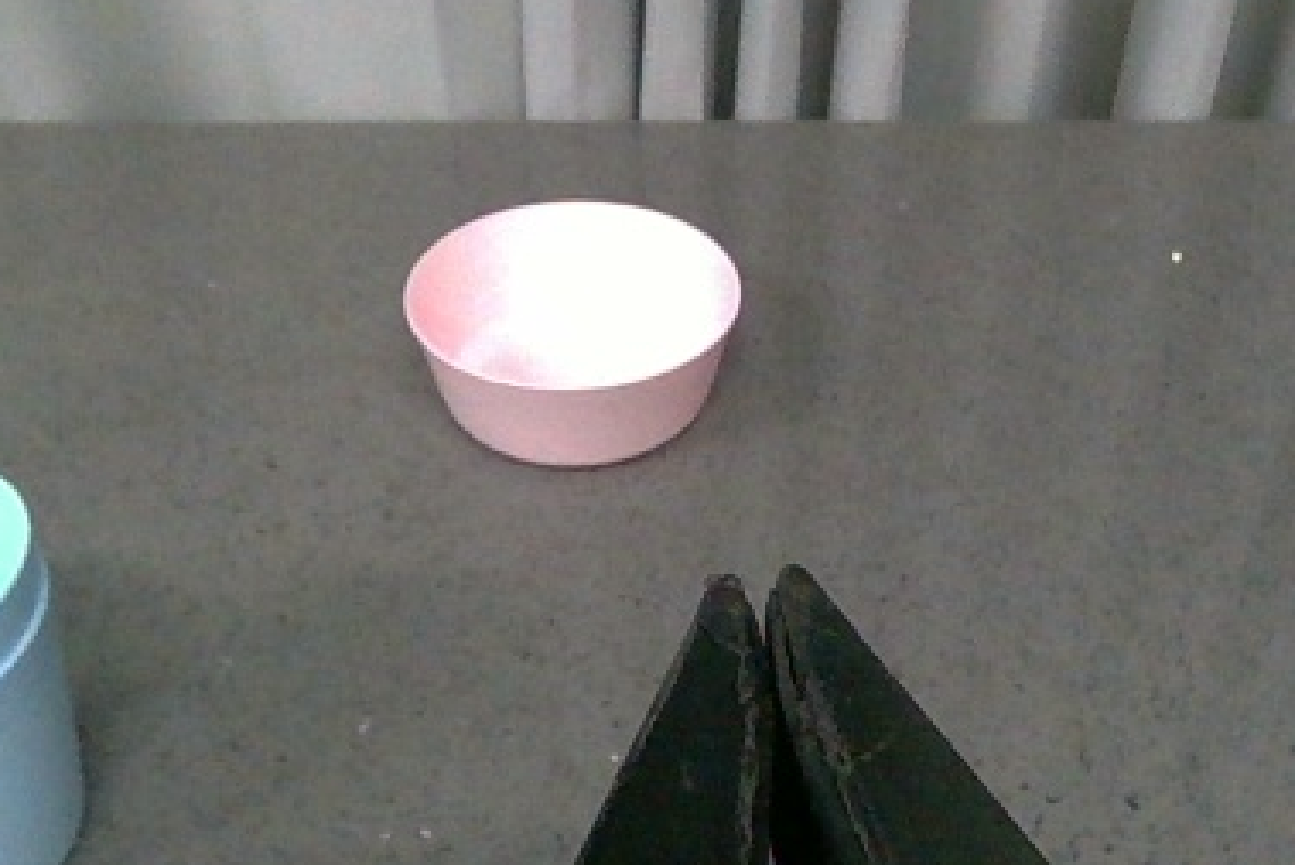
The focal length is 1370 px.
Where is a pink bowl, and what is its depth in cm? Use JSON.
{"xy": [572, 323], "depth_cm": 54.0}
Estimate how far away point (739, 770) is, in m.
0.076
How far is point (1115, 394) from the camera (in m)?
0.513
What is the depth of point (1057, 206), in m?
0.638
